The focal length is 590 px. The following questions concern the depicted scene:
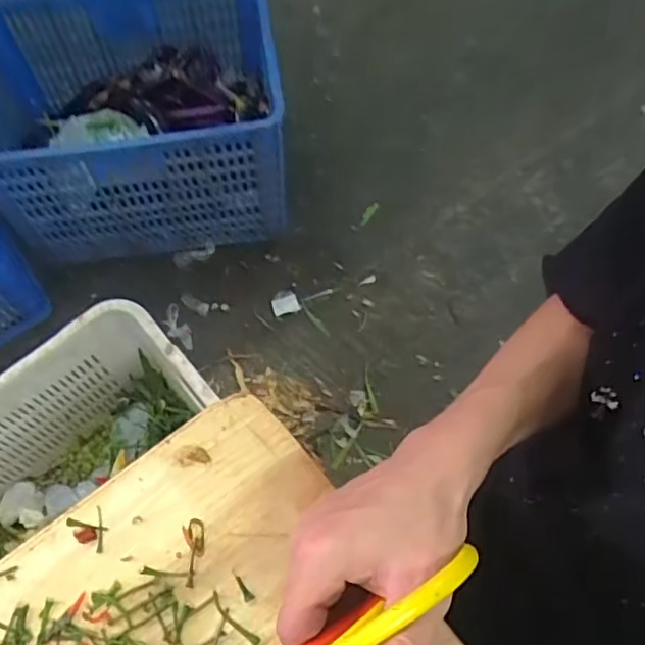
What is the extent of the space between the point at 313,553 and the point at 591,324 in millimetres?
215

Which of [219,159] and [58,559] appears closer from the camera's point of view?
[58,559]

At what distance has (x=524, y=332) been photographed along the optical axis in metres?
0.400

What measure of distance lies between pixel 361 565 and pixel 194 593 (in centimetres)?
14.9

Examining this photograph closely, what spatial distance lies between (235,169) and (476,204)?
59.9cm

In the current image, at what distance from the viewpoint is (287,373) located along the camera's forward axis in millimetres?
1243

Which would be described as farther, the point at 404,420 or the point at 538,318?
the point at 404,420

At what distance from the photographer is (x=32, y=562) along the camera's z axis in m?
0.371

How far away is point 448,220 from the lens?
4.709ft

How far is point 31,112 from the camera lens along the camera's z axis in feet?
4.646

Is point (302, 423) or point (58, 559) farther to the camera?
point (302, 423)

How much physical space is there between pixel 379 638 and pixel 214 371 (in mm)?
1041

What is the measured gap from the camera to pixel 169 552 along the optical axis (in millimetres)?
379

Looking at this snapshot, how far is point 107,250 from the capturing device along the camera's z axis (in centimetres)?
132.3

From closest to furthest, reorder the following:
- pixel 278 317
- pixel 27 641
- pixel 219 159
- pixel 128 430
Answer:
pixel 27 641 < pixel 128 430 < pixel 219 159 < pixel 278 317

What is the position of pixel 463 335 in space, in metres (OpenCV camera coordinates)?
(0.290, 0.030, 1.249)

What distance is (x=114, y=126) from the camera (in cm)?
128.4

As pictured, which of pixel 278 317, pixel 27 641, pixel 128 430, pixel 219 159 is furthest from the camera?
pixel 278 317

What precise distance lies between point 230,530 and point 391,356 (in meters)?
0.891

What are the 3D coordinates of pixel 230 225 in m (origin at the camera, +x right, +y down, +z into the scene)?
(-0.210, -0.217, 1.333)

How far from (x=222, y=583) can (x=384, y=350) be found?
2.999ft

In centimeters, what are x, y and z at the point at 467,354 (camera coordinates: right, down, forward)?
(29.8, 7.0, 124.4)

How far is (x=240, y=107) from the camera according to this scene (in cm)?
137.6
